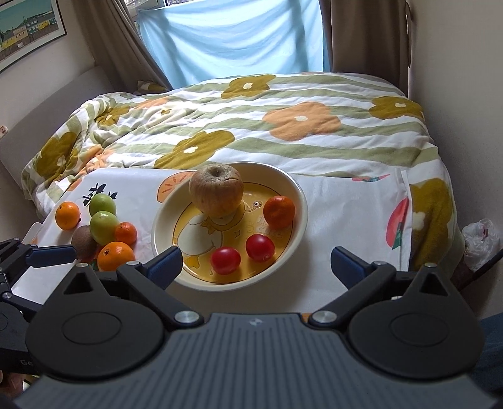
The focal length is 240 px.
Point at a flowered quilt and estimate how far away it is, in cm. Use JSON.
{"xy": [338, 125], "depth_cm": 75.5}
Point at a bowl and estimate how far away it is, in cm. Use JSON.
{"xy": [166, 235], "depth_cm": 29.9}
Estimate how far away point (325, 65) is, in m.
1.28
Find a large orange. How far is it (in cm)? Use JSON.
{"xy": [116, 253], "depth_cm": 26.0}
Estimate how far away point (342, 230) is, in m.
0.27
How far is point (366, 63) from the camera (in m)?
1.10
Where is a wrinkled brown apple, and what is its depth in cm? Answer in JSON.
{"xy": [215, 188], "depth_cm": 27.5}
